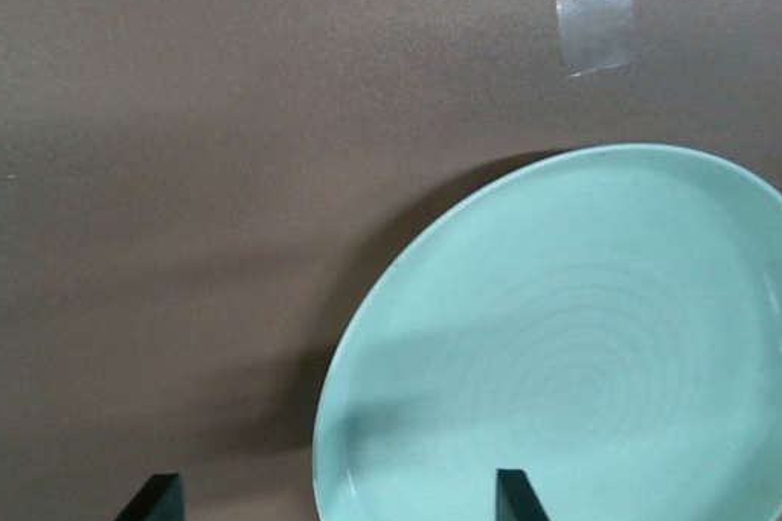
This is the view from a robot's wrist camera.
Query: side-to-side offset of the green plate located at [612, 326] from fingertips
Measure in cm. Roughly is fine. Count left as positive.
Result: -9
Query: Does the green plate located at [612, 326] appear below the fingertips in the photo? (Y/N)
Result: N
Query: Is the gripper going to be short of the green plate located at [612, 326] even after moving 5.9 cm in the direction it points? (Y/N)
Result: N
